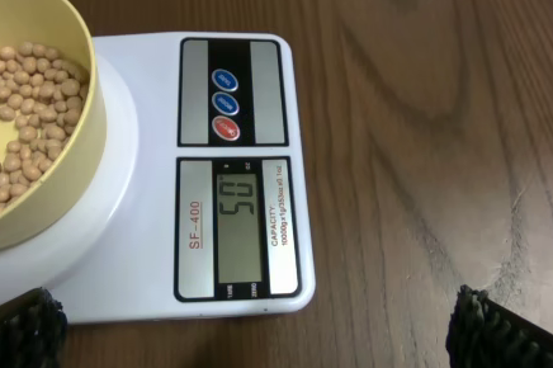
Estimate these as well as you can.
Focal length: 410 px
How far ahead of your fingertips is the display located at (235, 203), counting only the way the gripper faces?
3.9 inches
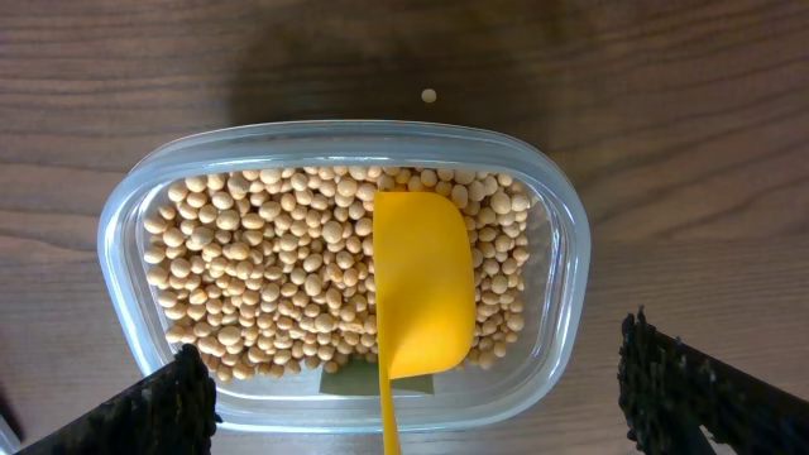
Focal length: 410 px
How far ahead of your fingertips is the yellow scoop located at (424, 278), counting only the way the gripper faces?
1.7 inches
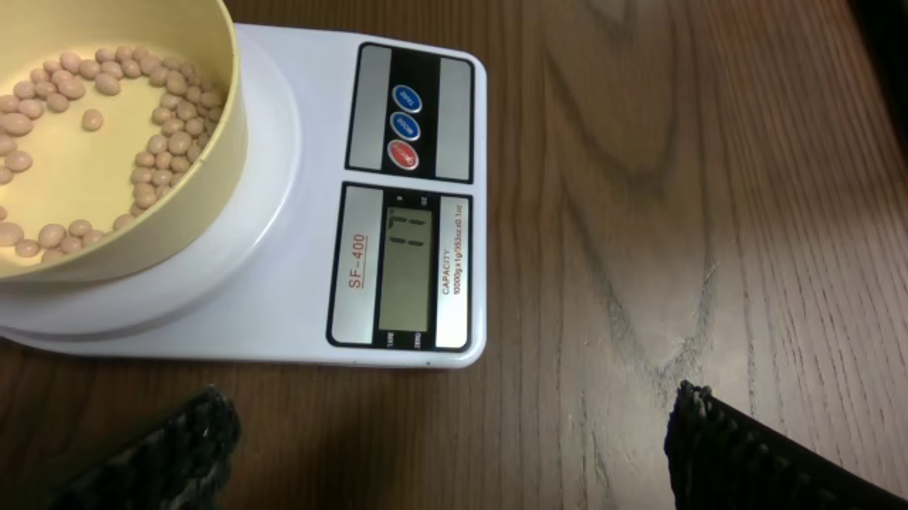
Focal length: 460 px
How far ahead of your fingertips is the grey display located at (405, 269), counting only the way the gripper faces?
3.7 inches
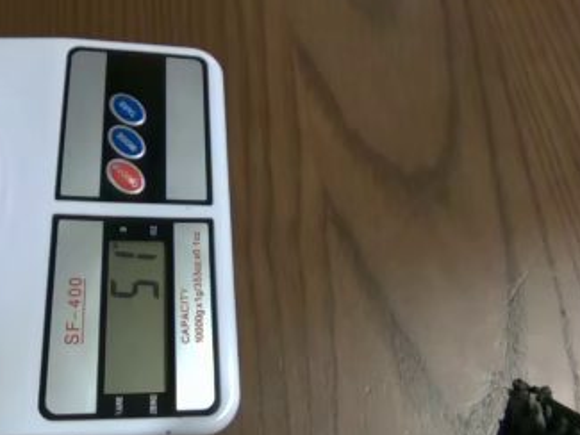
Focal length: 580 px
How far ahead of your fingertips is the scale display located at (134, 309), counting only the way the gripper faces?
3.5 inches
